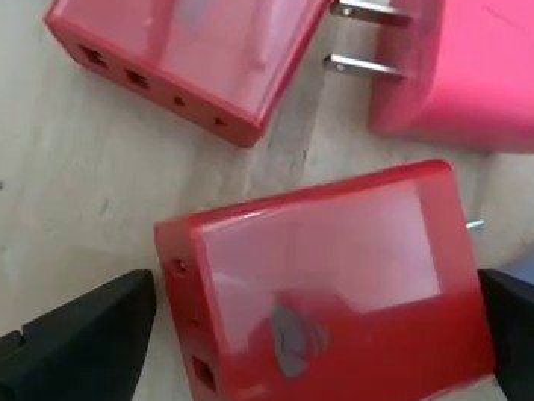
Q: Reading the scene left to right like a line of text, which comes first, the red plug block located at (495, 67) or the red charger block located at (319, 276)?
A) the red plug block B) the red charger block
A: B
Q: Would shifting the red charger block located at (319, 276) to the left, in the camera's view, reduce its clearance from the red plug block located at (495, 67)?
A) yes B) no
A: B
